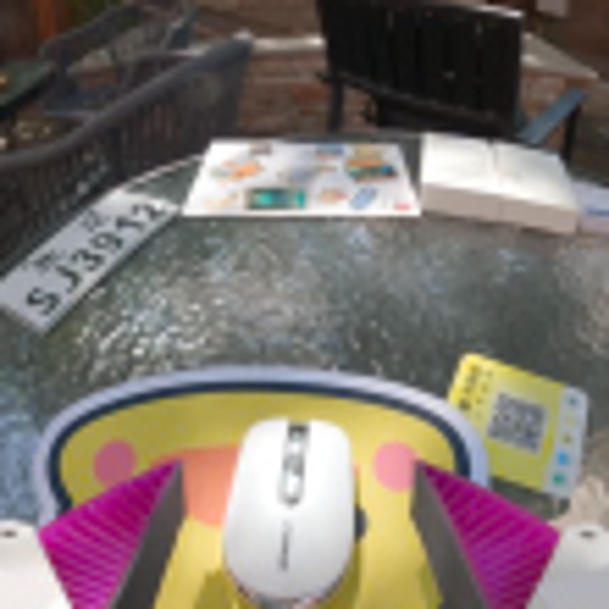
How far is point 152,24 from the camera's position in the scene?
2.130 metres

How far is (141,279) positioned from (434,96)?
792 mm

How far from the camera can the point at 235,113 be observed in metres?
0.832

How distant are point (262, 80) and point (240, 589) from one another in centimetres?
224.9

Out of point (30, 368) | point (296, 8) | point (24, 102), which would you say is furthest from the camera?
point (296, 8)

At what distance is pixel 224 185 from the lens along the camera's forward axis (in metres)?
0.455

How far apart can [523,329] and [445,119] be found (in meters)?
0.750

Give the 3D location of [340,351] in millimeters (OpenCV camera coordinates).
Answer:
(23, 29, 302)

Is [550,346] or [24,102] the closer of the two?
[550,346]

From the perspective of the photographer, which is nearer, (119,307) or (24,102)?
(119,307)

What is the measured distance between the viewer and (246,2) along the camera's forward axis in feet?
11.001

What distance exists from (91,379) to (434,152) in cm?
36.7

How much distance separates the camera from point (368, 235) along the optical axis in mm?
394

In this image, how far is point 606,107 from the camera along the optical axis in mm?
2690

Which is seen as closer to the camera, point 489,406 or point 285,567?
point 285,567

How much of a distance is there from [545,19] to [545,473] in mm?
4611

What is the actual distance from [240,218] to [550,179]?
0.986 feet

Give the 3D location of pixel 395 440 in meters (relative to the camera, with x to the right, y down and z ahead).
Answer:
(0.049, 0.073, 0.252)

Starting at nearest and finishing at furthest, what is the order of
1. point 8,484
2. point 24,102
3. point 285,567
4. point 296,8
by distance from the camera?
point 285,567 → point 8,484 → point 24,102 → point 296,8

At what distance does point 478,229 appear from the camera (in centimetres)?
40.0

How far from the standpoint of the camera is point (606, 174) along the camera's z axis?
2.035 metres

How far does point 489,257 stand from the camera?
1.221ft

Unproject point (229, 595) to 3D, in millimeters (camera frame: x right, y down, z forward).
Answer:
(-33, 132, 189)
